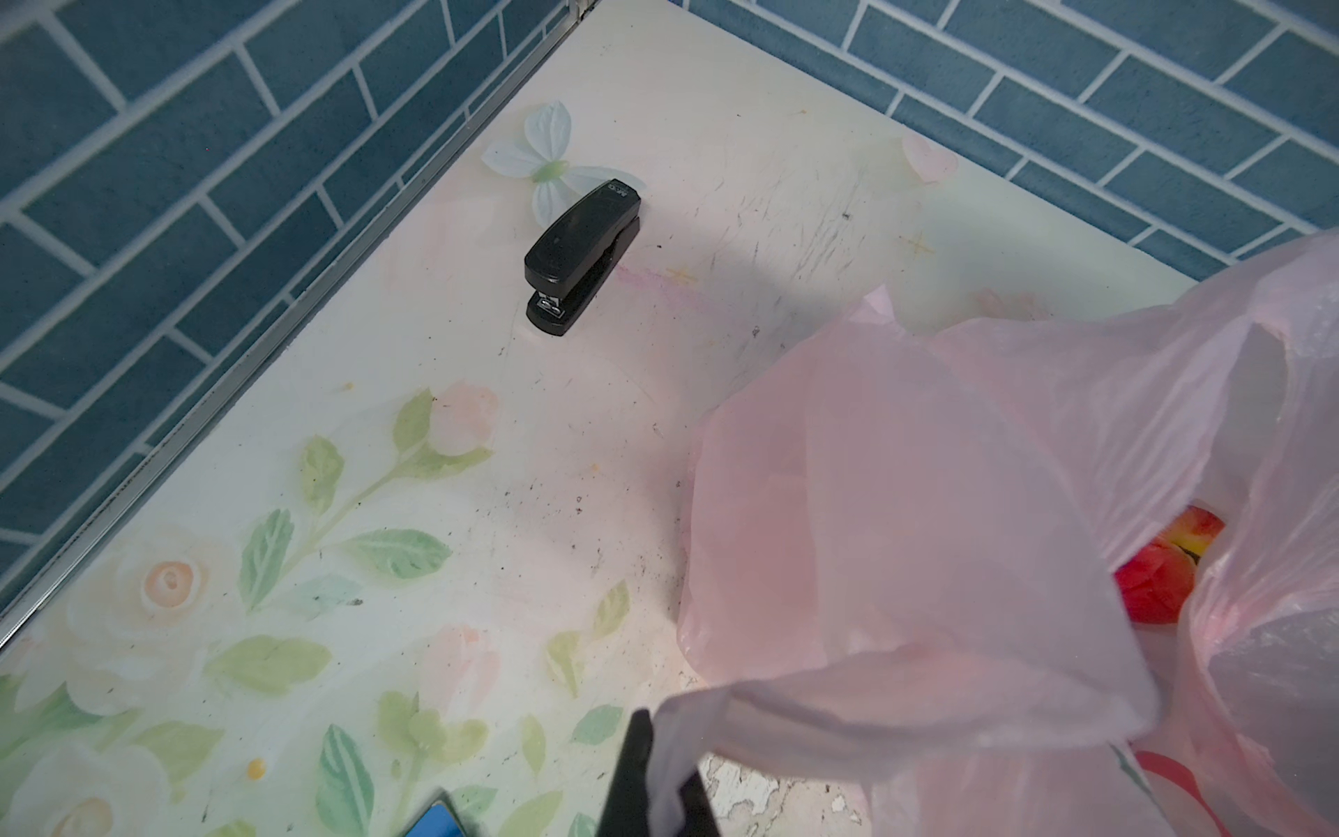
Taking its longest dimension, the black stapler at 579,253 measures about 0.11 m.
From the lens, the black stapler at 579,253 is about 0.28 m away.
